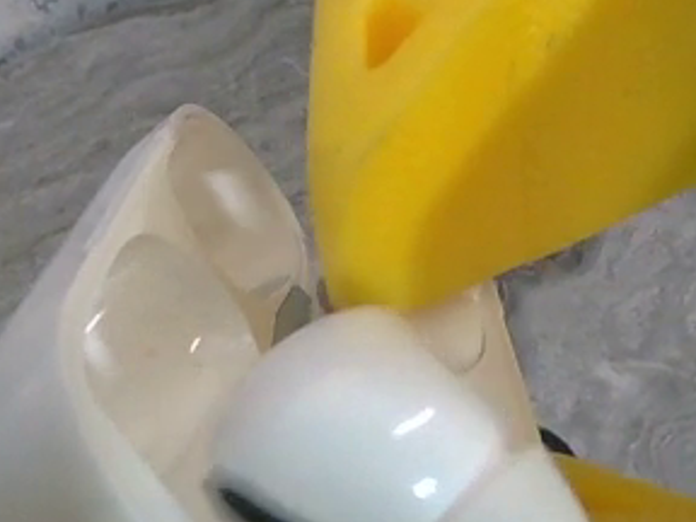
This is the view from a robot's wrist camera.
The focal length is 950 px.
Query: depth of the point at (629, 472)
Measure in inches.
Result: 14.7 in
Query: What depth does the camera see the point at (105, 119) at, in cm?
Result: 58.3 cm
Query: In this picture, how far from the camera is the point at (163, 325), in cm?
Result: 6.7 cm
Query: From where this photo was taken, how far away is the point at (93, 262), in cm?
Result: 6.7 cm
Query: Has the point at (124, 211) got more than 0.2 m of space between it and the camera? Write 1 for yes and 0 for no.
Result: 0
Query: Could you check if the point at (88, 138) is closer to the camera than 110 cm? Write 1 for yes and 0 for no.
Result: 1
